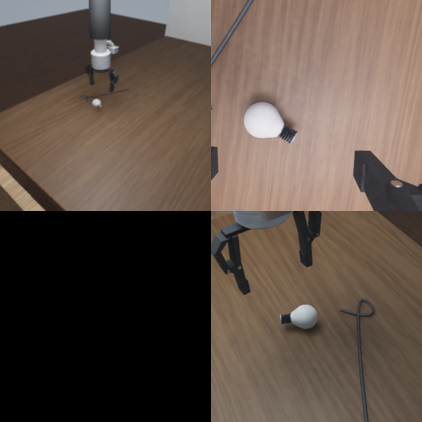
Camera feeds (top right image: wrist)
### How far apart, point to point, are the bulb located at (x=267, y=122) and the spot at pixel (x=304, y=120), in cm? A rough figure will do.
A string stretched from the bulb located at (x=267, y=122) to the spot at pixel (x=304, y=120) would measure 5 cm.

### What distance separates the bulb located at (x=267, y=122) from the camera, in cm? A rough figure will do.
The distance between the lens and the bulb located at (x=267, y=122) is 21 cm.

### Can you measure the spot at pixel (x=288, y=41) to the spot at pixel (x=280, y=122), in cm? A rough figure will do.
The Euclidean distance from the spot at pixel (x=288, y=41) to the spot at pixel (x=280, y=122) measures 9 cm.

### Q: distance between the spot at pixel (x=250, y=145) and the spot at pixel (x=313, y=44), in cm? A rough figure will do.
The 3D distance between the spot at pixel (x=250, y=145) and the spot at pixel (x=313, y=44) comes to 14 cm.

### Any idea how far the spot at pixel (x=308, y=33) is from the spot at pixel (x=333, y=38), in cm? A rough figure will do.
Between the spot at pixel (x=308, y=33) and the spot at pixel (x=333, y=38), the distance is 3 cm.

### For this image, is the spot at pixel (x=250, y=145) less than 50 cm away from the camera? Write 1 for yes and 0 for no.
1

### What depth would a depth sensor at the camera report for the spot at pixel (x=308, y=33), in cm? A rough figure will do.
The estimated depth of the spot at pixel (x=308, y=33) from the camera is 24 cm.

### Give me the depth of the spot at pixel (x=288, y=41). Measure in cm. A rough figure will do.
The spot at pixel (x=288, y=41) has a depth from the camera of 24 cm.

